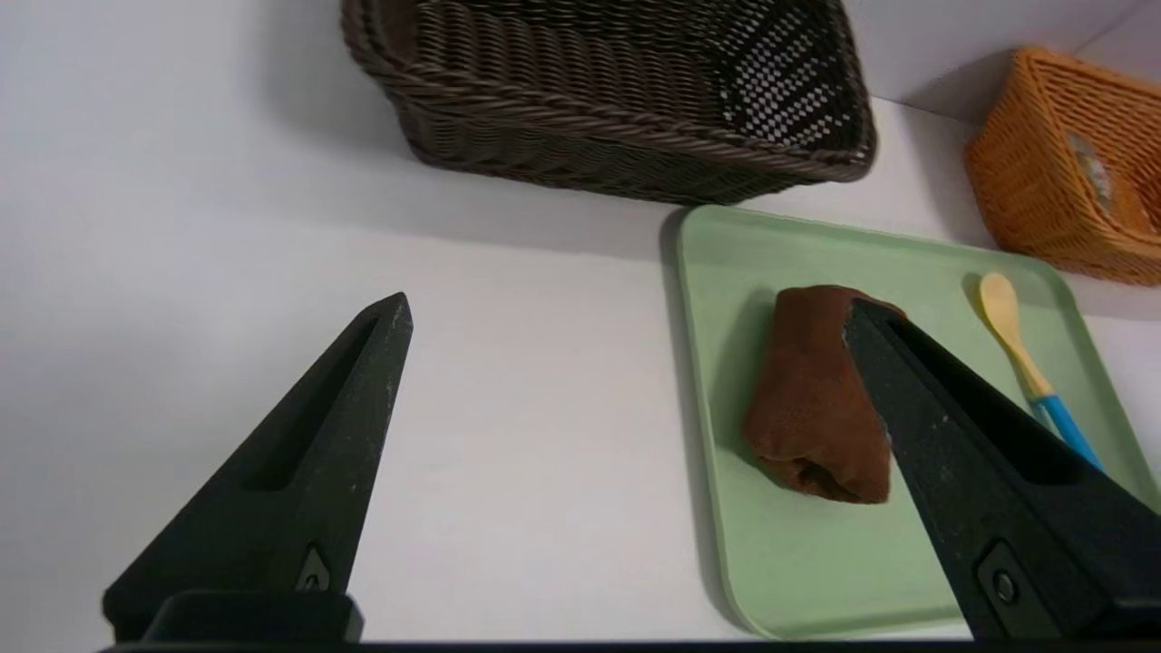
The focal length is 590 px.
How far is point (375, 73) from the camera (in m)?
0.25
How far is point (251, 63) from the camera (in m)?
0.34
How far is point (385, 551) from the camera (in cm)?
26.4
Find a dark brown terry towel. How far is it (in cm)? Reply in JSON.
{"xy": [816, 436], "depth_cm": 30.3}
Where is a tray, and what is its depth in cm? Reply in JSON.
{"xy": [832, 574], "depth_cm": 33.0}
